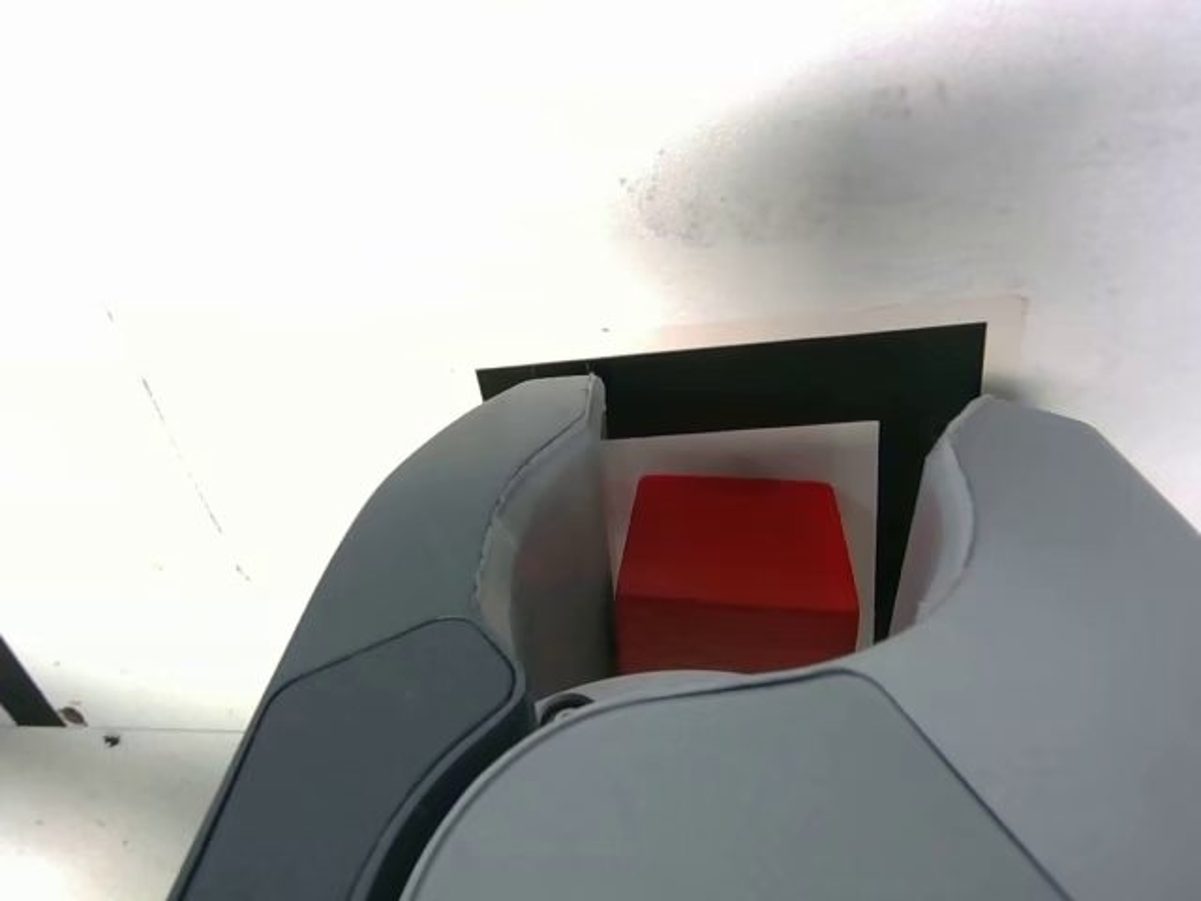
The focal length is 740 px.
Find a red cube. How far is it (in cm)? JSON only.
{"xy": [736, 580], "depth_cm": 12.5}
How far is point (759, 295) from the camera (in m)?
0.135
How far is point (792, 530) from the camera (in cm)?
13.5
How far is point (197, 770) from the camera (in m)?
0.237
